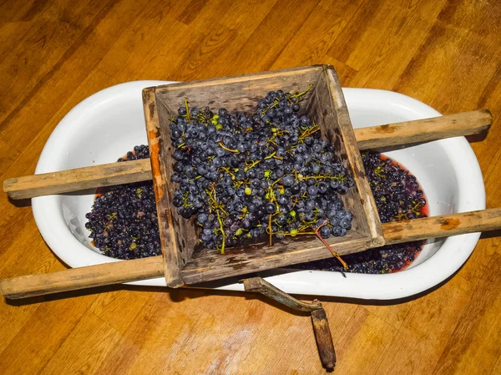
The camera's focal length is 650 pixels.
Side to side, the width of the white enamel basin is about 43 cm.
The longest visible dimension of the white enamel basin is 86 cm.
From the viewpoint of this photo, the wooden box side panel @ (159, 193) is 107 cm away.
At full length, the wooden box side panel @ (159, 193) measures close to 32 cm.
